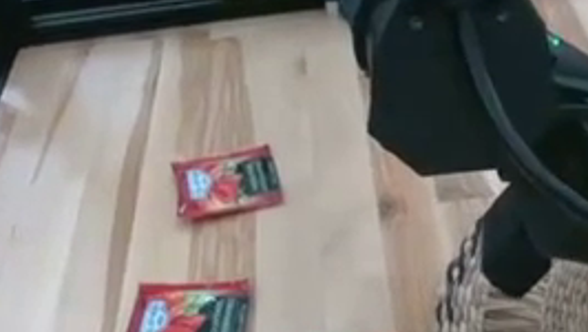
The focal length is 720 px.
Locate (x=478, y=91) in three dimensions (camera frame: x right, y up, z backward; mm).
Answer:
(62, 25, -239)

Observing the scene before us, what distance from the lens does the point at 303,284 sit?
0.470 meters

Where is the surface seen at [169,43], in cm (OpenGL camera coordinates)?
(-11.5, 11.4, -72.3)

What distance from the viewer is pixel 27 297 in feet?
1.653

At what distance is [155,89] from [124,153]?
0.085 meters

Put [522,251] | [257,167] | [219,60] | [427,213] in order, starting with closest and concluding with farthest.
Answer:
[522,251] → [427,213] → [257,167] → [219,60]

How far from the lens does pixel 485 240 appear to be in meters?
0.372

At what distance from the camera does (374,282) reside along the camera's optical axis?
46.1 cm

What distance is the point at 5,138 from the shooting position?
25.41 inches

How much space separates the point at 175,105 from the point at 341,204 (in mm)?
199

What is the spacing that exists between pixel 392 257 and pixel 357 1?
0.648 ft

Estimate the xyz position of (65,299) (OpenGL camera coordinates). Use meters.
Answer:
(-0.150, -0.090, -0.496)

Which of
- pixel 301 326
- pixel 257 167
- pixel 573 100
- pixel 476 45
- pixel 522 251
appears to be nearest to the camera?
pixel 476 45

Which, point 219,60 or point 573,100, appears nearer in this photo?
point 573,100

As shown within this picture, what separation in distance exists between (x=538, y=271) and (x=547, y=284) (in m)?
0.089

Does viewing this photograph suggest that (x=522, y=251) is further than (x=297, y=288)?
No

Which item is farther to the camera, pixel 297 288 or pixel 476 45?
pixel 297 288

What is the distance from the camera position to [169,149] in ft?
1.971

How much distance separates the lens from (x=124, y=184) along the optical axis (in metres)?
0.576

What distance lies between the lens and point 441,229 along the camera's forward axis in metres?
0.486

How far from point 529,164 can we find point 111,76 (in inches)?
20.49

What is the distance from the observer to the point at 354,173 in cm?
54.3

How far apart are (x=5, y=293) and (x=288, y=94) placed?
270 mm
